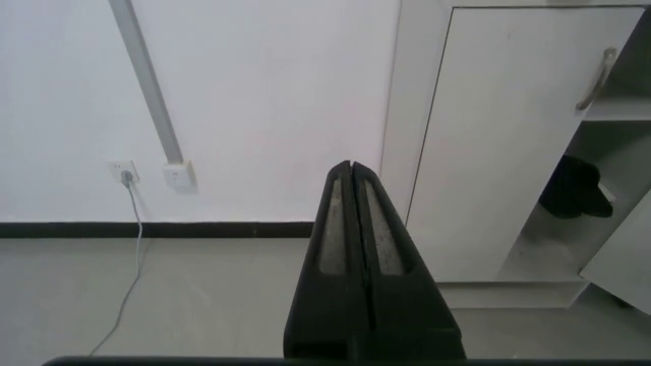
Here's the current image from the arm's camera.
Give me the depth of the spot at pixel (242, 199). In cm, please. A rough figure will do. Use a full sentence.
In this image, the depth of the spot at pixel (242, 199) is roughly 106 cm.
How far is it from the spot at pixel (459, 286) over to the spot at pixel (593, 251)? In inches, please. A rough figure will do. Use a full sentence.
The distance separating the spot at pixel (459, 286) and the spot at pixel (593, 251) is roughly 14 in.
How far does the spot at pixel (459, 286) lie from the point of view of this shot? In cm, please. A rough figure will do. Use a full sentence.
The spot at pixel (459, 286) has a depth from the camera of 100 cm.
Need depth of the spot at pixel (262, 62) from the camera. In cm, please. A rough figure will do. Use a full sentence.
Looking through the camera, the spot at pixel (262, 62) is about 80 cm away.
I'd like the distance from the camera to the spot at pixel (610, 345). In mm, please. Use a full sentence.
Relative to the camera, the spot at pixel (610, 345) sits at a depth of 899 mm.
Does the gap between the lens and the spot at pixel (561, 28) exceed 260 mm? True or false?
True.
